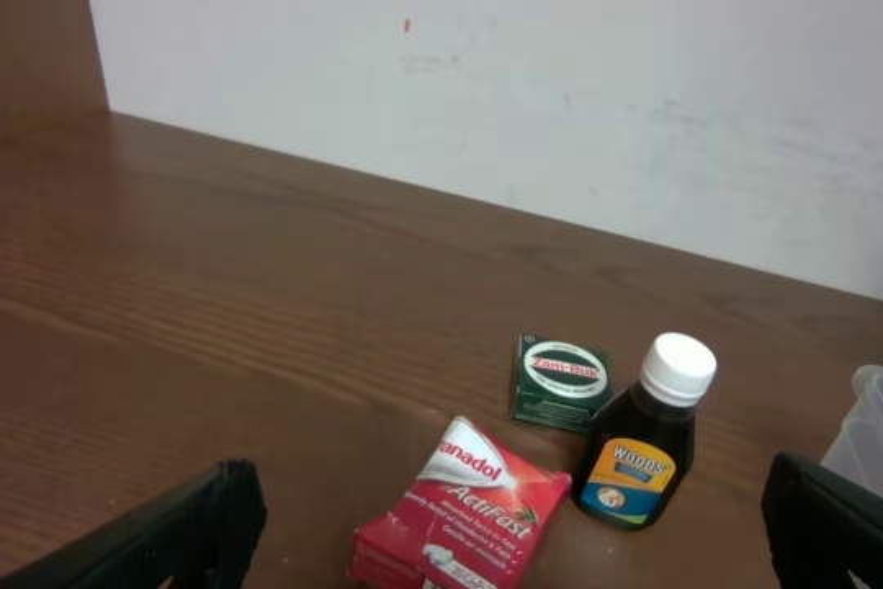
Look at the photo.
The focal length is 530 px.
Which direction of camera yaw, right or left, would bring the white cap near (681, 368) closer to the middle of the image?
right
Would a gripper entering from the left border of the photo reach the white cap near (681, 368) sooner than one entering from the right border?
no
